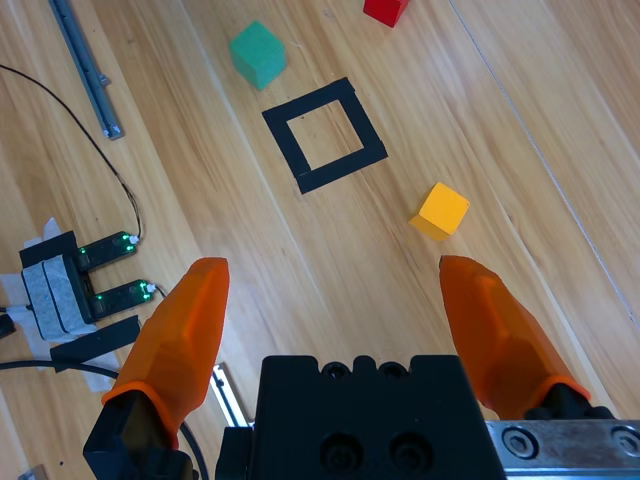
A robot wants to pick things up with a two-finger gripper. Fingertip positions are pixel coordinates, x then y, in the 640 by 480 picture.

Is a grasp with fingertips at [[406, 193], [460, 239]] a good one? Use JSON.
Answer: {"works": true}

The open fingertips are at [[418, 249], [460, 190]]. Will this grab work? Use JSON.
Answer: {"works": true}

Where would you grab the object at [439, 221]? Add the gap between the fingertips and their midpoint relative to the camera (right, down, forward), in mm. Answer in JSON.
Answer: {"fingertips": [[409, 199], [459, 231]], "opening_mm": 61, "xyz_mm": [118, -34, 403]}

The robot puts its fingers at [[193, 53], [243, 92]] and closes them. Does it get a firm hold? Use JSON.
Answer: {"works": false, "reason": "slips"}

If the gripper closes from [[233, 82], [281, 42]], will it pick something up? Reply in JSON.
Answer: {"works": true}

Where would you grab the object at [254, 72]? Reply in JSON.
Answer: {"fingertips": [[235, 33], [283, 94]]}

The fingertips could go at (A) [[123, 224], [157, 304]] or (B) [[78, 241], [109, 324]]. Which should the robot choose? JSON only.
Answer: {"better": "B", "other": "off_balance"}

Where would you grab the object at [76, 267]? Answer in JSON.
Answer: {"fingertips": [[80, 240], [109, 324]]}

